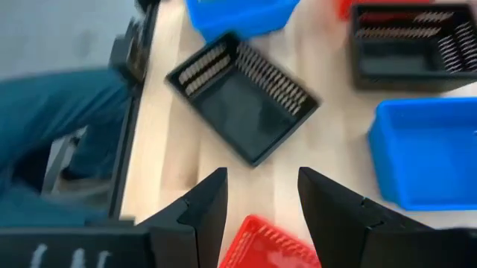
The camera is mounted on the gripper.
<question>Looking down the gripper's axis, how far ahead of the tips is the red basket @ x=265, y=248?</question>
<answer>approximately 4.3 in</answer>
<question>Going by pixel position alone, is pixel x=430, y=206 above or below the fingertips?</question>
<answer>below</answer>
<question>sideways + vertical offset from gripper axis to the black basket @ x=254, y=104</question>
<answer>right 0.3 in, down 0.8 in</answer>
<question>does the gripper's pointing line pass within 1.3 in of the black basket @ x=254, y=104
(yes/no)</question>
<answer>yes</answer>
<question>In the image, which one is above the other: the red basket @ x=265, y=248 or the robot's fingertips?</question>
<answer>the robot's fingertips</answer>
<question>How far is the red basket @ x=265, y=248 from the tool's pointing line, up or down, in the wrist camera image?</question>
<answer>down 6.0 in</answer>
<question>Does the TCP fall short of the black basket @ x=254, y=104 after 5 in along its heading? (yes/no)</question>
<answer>yes</answer>
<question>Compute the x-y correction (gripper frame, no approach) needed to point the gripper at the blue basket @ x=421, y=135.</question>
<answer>right 8.4 in, down 1.9 in</answer>
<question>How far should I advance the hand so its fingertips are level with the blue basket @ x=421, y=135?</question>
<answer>approximately 7.4 in</answer>
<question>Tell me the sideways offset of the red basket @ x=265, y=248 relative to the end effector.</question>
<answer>right 0.6 in</answer>
